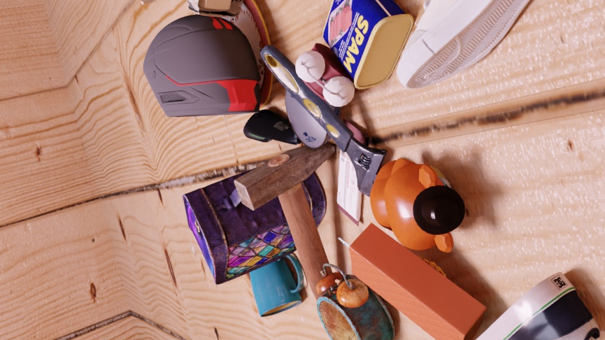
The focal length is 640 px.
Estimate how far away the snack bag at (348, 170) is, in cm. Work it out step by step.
Endpoints: (354, 125), (348, 218)
True span ≈ 13.7 cm
Apparent span = √((354 - 348)² + (218 - 125)²) = 93 px
Distance = focal length × true span / apparent span = 640 × 13.7 / 93 = 94.3 cm
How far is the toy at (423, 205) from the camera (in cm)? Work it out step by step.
Endpoints: (371, 187), (462, 221)
True span ≈ 11.6 cm
Apparent span = √((462 - 371)² + (221 - 187)²) = 97 px
Distance = focal length × true span / apparent span = 640 × 11.6 / 97 = 76.5 cm
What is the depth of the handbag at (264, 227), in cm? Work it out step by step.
Endpoints: (196, 241), (324, 190)
True span ≈ 22.6 cm
Apparent span = √((324 - 196)² + (241 - 190)²) = 138 px
Distance = focal length × true span / apparent span = 640 × 22.6 / 138 = 104.8 cm
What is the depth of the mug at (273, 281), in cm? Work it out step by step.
Endpoints: (253, 295), (304, 276)
True span ≈ 10.2 cm
Apparent span = √((304 - 253)² + (295 - 276)²) = 54 px
Distance = focal length × true span / apparent span = 640 × 10.2 / 54 = 120.9 cm
